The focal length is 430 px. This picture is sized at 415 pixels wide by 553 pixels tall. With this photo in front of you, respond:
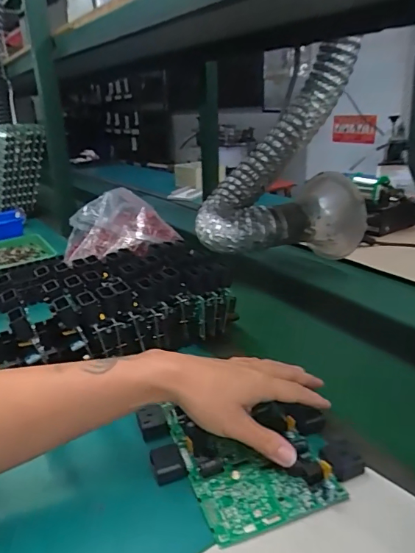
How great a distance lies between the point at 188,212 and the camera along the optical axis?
4.842 feet

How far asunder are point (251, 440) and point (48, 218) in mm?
1180

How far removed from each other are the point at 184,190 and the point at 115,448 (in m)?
1.20

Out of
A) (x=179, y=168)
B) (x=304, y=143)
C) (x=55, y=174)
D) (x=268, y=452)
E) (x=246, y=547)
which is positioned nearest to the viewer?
(x=246, y=547)

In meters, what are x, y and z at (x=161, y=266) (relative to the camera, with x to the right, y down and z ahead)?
(-0.062, -0.013, 0.577)

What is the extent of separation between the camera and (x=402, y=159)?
7.577 ft

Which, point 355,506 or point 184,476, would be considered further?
point 184,476

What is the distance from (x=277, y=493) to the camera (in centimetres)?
36.5

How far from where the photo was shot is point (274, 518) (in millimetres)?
345

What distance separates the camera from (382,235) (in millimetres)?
1032

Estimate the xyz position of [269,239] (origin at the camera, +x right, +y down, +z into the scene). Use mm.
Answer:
(108, -65, 744)

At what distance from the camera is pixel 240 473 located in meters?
0.39

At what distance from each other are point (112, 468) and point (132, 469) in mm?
19

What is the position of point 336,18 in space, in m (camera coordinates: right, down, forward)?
(0.236, -0.470, 0.781)

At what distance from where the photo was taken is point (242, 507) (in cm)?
35.5

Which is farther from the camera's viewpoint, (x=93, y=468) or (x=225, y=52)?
(x=225, y=52)

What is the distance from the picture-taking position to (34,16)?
94.6 cm

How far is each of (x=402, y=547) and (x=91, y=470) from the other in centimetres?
26.7

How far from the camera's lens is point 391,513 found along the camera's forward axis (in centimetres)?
34.5

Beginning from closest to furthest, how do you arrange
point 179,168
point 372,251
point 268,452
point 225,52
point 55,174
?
point 268,452, point 372,251, point 225,52, point 55,174, point 179,168

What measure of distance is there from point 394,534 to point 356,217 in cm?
57.6

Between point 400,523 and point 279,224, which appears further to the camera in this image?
point 279,224

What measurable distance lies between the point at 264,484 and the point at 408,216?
0.83 meters
